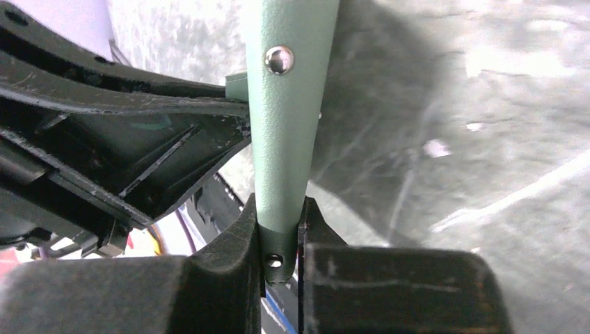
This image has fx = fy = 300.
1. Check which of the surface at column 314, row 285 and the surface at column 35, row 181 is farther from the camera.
Looks like the surface at column 35, row 181.
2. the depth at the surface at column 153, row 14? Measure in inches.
It's 12.5 in away.
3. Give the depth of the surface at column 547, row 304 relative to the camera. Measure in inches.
Maybe 3.6 in.
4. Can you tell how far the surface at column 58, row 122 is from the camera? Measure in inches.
Estimated at 4.8 in.
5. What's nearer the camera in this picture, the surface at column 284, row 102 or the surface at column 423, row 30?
The surface at column 284, row 102 is closest.
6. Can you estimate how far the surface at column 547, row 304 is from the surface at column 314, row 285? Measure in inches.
Roughly 3.7 in.
